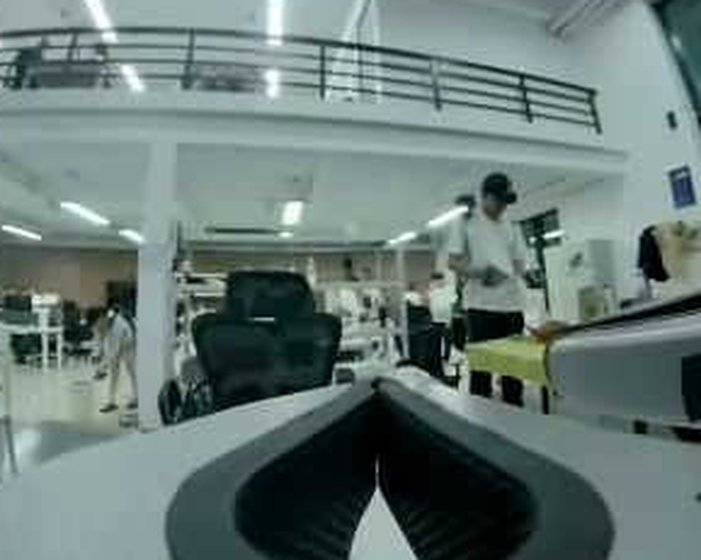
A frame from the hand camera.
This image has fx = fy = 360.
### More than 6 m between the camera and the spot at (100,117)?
No

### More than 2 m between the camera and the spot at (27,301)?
Yes

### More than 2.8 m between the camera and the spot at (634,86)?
Yes

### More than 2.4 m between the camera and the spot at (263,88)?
Yes

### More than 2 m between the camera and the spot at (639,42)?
Yes

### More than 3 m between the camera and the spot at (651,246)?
Yes

